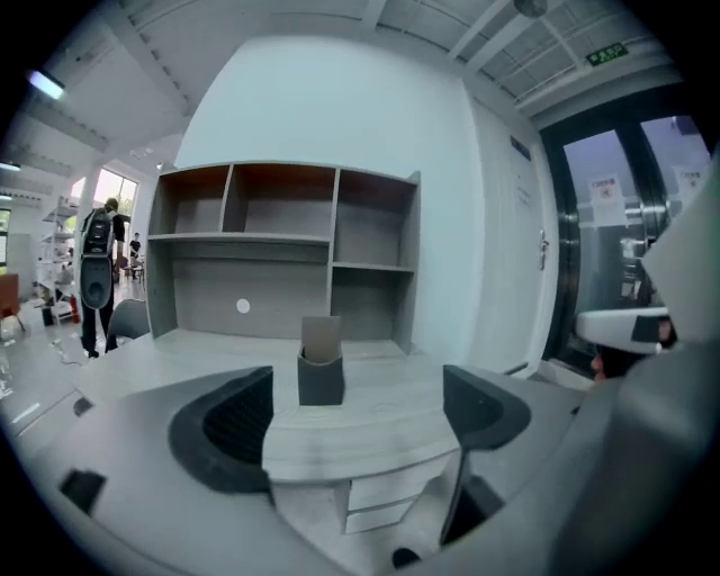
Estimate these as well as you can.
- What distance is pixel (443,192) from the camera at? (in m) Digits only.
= 0.629
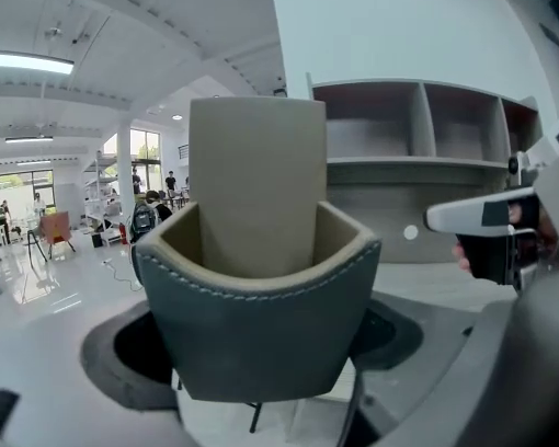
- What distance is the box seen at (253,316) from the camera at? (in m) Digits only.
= 0.063
